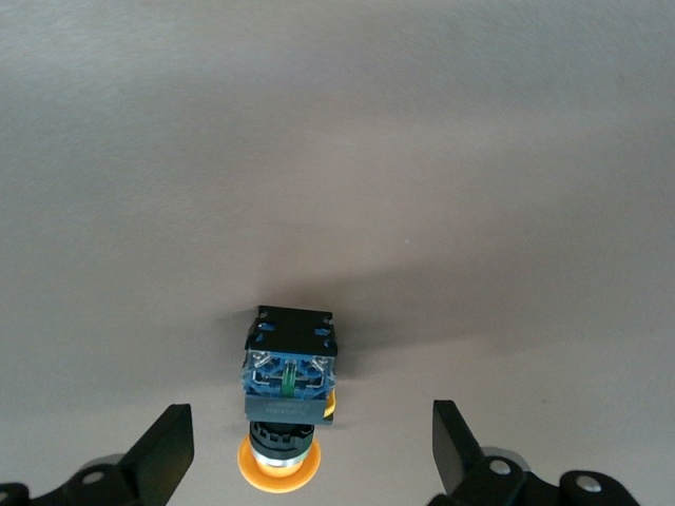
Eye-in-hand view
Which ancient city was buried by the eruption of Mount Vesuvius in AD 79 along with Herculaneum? Pompeii
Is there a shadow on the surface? Yes, there is.
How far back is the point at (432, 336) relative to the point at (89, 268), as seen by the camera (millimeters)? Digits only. 28
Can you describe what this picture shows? A push-button switch with a black and blue body and a yellow-orange end lies on a plain pale surface, between two black gripper fingers.
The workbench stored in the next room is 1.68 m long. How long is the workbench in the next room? 1.68 m
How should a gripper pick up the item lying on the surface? Close the fingers gently around the sides of its body, taking care not to crush the clear plastic part.
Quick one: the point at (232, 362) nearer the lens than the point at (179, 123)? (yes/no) no
